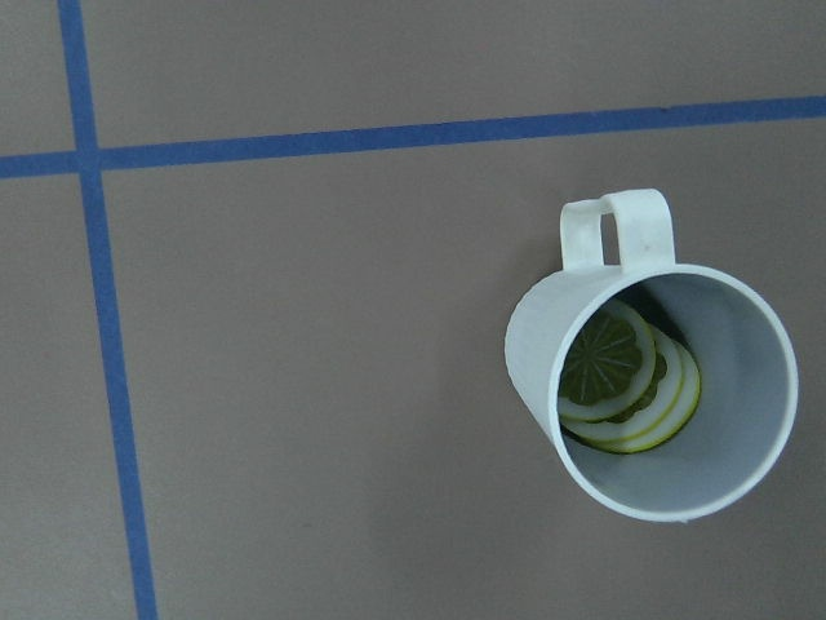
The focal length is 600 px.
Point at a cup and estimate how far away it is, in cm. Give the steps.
Pixel: (729, 444)
Opposite edges: (555, 273), (757, 481)
Size in pixels = √((757 - 555)² + (481 - 273)²) = 290 px
Real size ≈ 11.0 cm
Distance from the camera = focal length · real size / size in pixels = 600 · 11.0 / 290 = 22.8 cm
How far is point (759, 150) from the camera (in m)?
0.281
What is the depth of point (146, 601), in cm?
29.4
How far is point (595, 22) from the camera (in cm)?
27.2
